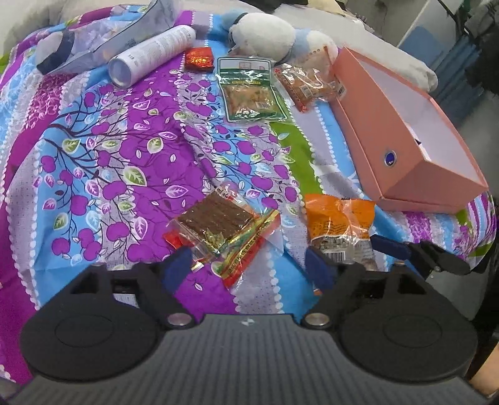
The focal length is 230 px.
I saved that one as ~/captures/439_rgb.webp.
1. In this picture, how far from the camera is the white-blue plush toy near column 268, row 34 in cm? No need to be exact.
Its depth is about 38cm.
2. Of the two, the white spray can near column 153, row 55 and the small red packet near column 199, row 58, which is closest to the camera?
The white spray can is nearer.
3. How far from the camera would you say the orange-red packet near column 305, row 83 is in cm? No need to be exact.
Approximately 38cm.
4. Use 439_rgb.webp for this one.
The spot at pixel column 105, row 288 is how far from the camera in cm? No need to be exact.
Looks like 7cm.
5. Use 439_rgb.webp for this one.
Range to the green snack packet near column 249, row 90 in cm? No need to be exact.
Around 37cm.
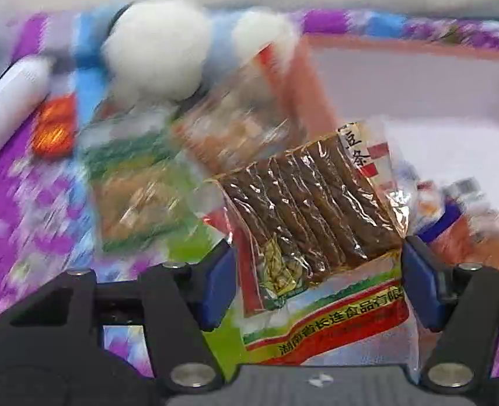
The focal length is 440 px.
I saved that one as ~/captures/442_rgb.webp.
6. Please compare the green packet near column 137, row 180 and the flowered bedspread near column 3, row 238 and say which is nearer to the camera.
The flowered bedspread, by the look of it.
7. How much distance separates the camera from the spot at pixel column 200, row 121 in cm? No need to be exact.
Estimated at 44cm.
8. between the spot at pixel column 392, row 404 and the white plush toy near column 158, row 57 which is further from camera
That would be the white plush toy near column 158, row 57.
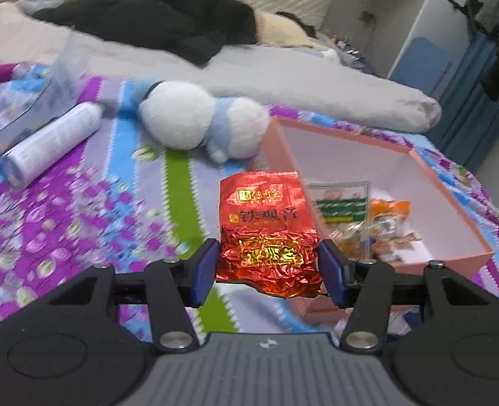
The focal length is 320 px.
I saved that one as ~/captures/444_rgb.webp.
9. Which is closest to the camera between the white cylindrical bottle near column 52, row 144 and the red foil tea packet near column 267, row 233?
The red foil tea packet sits closer.
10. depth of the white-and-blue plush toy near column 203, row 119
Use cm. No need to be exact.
Maybe 52cm.
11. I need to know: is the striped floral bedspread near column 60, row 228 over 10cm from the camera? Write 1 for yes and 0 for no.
1
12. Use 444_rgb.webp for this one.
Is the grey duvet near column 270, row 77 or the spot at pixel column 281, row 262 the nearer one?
the spot at pixel column 281, row 262
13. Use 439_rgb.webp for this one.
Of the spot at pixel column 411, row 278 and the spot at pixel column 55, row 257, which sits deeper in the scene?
The spot at pixel column 55, row 257 is more distant.
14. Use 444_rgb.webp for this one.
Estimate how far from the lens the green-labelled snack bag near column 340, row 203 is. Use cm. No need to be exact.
I'd estimate 41cm.
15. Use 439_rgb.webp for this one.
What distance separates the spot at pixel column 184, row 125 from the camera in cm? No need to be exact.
Close to 26cm.
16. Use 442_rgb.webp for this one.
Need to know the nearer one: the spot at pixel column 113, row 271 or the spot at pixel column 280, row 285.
The spot at pixel column 280, row 285 is nearer.
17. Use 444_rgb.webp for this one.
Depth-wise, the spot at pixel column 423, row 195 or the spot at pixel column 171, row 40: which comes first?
Closer: the spot at pixel column 423, row 195
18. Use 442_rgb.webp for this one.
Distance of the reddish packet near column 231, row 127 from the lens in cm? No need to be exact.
Maybe 44cm.
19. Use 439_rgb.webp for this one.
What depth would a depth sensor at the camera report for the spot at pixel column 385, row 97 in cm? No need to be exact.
Approximately 28cm.
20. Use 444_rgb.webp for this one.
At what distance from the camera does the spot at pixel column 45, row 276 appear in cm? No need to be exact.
Maybe 29cm.
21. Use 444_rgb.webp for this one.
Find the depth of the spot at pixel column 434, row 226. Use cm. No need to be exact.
Looks like 54cm.
